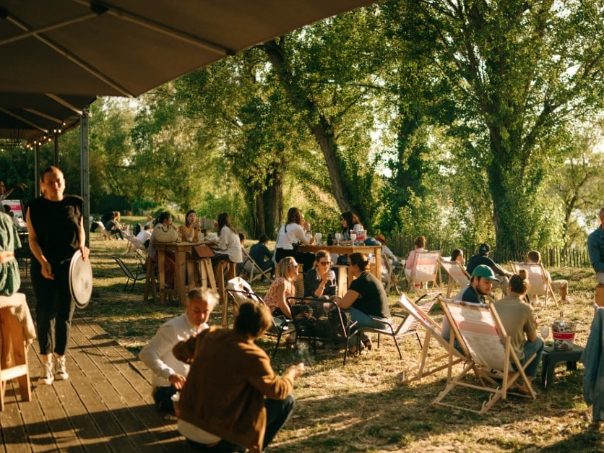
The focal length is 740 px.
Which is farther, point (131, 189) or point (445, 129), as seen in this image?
point (131, 189)

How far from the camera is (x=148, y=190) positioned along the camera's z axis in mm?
41832

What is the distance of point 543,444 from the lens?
4.89 m

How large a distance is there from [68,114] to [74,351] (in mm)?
5982

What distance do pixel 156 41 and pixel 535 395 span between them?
402cm

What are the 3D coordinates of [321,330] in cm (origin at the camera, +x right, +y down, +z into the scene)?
(20, 104, 744)

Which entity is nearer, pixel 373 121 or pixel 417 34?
pixel 417 34

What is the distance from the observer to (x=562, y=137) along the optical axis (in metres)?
16.4

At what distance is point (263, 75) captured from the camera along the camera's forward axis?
20.8m

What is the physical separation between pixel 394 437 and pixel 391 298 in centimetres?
716

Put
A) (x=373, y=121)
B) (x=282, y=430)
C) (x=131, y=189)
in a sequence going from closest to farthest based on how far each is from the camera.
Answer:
(x=282, y=430)
(x=373, y=121)
(x=131, y=189)

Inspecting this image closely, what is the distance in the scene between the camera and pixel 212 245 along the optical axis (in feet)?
37.2

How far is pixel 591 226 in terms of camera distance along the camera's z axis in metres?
21.9

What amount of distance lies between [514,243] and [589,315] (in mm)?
6758

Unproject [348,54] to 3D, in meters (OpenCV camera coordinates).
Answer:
(1.08, -3.99, 17.25)

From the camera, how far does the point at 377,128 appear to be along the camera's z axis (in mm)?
21770

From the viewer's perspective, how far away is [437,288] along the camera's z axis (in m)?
13.7

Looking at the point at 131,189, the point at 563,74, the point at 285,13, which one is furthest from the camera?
the point at 131,189

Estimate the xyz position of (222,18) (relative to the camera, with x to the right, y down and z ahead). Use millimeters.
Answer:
(-481, -1267, 4555)

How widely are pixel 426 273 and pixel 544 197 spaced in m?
6.37

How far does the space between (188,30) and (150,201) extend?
40.7 meters

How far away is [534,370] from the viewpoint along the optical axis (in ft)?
19.8
